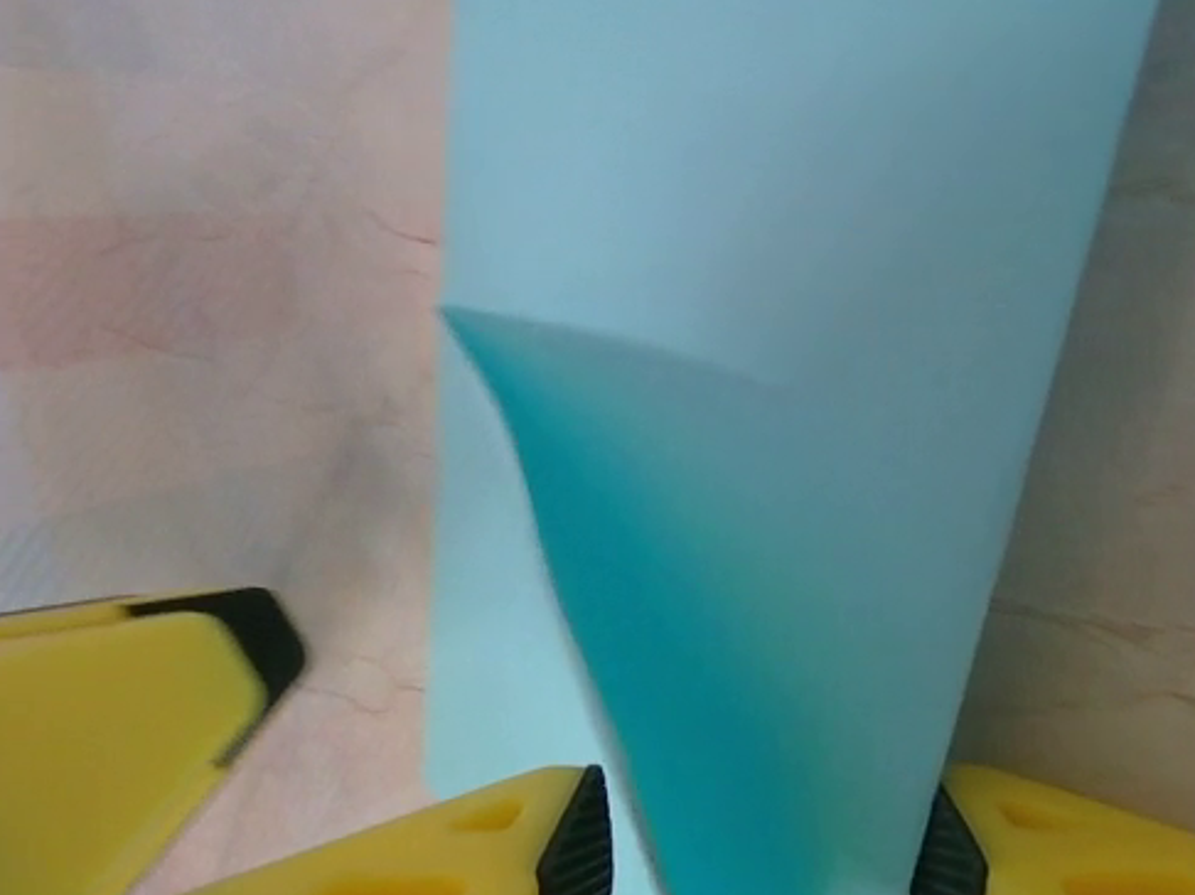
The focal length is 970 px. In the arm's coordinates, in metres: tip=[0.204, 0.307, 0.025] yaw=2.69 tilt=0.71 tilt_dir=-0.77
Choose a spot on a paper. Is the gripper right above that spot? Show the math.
Paper: pixel (790, 111)
Where the gripper would land: (820, 765)
Error right in the picture: about -0.006 m
Error up in the picture: about 0.065 m
Picture right, in the arm's axes = (cos(yaw), sin(yaw)) = (cos(2.69), sin(2.69)) = (-0.900, 0.436)
Picture up, in the arm's axes = (-sin(yaw), cos(yaw)) = (-0.436, -0.900)
Move = error right * picture right + error up * picture up = -0.006 * (-0.900, 0.436) + 0.065 * (-0.436, -0.900) = (-0.023, -0.061) m
Goal = tip + move = (0.204, 0.307) + (-0.023, -0.061) = (0.181, 0.246) m
Distance to move = sqrt((-0.023)^2 + (-0.061)^2) = 0.065 m
Lined up (within 0.02 m)? 0.065 >= 0.02, so no
